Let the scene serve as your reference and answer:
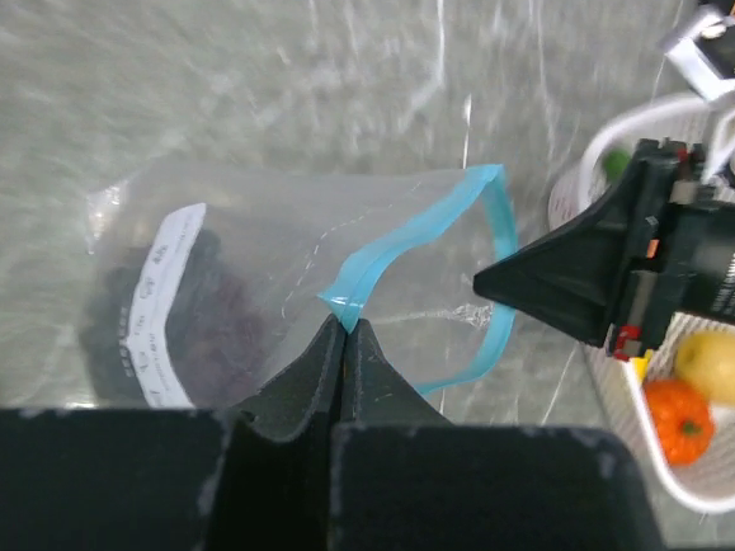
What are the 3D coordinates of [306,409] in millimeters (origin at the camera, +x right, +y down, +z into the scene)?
(-10, 22, 81)

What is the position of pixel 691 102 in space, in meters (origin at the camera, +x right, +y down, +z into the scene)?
(0.284, -0.152, 0.426)

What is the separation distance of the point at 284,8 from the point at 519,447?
48.0 cm

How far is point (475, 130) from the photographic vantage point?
18.73 inches

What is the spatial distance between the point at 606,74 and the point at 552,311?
374 mm

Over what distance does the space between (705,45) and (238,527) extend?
0.815ft

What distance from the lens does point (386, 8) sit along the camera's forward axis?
0.457 metres

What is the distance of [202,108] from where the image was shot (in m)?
0.416

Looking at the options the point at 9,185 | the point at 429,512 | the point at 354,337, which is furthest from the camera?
the point at 9,185

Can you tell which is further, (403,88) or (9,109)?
(403,88)

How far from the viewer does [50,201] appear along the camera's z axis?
387 millimetres

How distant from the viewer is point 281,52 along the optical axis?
0.433 metres

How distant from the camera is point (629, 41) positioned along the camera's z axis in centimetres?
52.1

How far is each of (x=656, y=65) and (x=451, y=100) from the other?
250 millimetres

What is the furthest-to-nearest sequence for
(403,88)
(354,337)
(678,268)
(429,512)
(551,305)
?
(403,88) > (551,305) > (678,268) > (354,337) > (429,512)

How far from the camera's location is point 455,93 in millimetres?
471

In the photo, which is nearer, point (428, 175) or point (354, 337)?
point (354, 337)

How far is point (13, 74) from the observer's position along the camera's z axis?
0.383 metres

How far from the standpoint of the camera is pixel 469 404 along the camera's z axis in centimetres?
46.7

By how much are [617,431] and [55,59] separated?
0.595 m

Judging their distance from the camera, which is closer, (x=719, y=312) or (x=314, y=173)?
(x=719, y=312)

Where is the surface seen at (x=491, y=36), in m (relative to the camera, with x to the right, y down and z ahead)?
(0.123, -0.236, 0.483)

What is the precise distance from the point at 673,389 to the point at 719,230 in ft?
1.067
